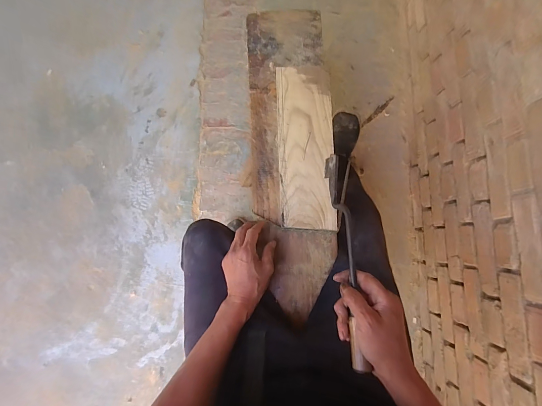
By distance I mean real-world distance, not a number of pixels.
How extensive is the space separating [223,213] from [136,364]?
63.6 cm

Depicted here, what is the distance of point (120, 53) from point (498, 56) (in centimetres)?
143.2

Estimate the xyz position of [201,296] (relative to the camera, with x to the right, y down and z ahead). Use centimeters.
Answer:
(-13.3, 18.0, 54.8)

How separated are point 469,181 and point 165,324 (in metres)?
1.124

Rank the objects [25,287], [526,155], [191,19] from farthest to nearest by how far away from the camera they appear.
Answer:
[191,19], [25,287], [526,155]

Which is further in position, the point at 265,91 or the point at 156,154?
the point at 156,154

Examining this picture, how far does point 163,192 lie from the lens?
1.165 metres

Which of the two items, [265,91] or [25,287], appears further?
[25,287]

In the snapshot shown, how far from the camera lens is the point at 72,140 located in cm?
121.6

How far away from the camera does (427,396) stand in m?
0.343

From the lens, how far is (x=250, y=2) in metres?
1.338

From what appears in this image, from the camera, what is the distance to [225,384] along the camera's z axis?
1.441 ft

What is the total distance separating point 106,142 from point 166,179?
316mm

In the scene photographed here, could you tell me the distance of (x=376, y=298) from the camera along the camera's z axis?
1.313ft

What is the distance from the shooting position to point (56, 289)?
1122 millimetres

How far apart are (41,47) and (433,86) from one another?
1730 mm

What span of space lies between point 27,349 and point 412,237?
1.561 meters

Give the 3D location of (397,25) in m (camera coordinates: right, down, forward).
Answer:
(0.570, -0.803, 1.286)

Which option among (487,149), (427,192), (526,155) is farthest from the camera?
(427,192)

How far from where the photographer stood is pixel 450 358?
90.1 cm

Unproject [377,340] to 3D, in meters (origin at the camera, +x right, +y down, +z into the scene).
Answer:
(0.135, 0.174, 0.360)

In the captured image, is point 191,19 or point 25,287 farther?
point 191,19

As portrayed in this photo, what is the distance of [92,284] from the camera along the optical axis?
43.72 inches
